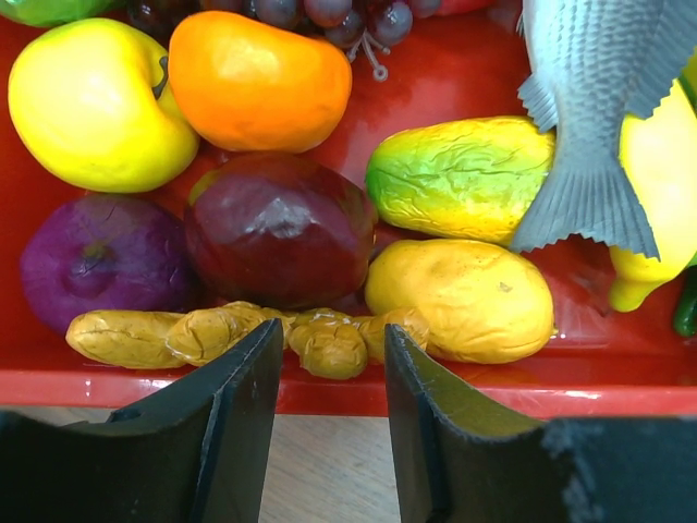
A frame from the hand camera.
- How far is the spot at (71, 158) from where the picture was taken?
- 183 mm.
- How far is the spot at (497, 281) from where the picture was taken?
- 176 mm.
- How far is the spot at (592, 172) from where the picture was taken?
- 170 mm.
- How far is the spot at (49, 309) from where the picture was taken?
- 181 mm.
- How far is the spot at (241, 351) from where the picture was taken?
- 113 mm.
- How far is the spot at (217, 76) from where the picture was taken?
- 165 mm.
